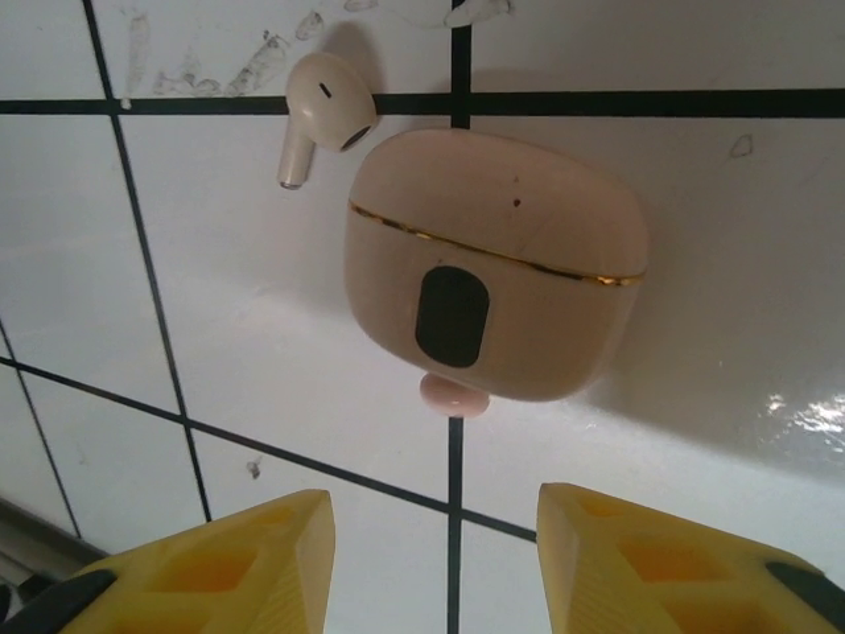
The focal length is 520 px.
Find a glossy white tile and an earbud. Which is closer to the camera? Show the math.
Glossy white tile: at (77, 313), depth ≈ 18.3 cm
Earbud: at (330, 99), depth ≈ 10.3 cm
Compare the depths: 10.3 < 18.3
Closer to the camera: earbud
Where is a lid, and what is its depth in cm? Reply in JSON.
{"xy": [499, 197], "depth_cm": 8.2}
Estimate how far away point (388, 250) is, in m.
0.092
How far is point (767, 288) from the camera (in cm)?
8.7
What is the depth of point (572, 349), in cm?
8.7
